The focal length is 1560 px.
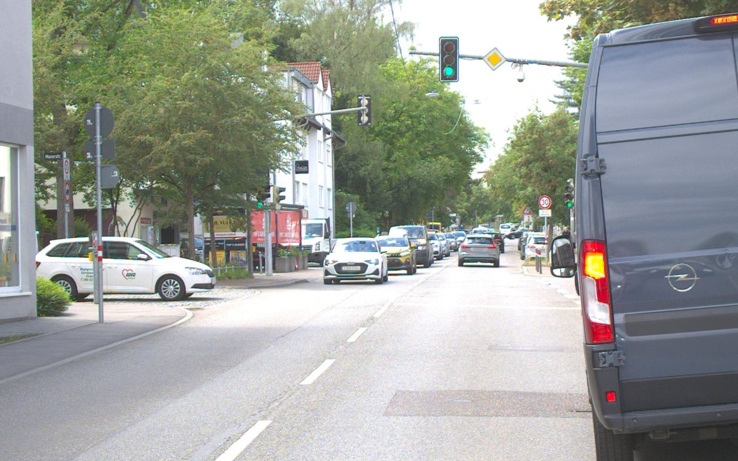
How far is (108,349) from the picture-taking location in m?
21.6

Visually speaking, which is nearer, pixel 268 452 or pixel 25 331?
pixel 268 452

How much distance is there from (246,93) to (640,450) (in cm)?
3571

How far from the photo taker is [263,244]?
59.1 metres

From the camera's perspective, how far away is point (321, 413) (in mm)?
13568

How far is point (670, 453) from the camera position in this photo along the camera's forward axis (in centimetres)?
969

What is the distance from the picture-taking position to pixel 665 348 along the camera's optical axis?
8837 millimetres

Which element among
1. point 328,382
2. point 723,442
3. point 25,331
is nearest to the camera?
point 723,442

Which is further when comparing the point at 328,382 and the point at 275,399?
the point at 328,382

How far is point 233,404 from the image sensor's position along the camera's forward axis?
47.0 feet

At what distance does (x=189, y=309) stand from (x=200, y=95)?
14124 millimetres

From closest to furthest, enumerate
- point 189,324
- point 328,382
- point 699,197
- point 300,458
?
point 699,197 → point 300,458 → point 328,382 → point 189,324

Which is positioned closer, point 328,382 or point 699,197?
point 699,197

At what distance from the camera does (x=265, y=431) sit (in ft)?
40.3

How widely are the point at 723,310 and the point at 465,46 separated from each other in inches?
1087

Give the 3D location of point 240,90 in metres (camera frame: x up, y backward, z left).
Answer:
(4.09, -45.79, 3.79)

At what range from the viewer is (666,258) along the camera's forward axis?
8.83m

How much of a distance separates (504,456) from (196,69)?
35970 millimetres

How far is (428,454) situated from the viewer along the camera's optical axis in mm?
10981

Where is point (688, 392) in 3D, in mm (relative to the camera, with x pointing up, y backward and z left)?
(-910, -8805, -1804)

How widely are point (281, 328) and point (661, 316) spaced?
17.1 m

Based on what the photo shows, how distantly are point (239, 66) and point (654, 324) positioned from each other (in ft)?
120

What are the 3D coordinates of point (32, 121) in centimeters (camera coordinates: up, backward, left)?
(191, -2740, 594)
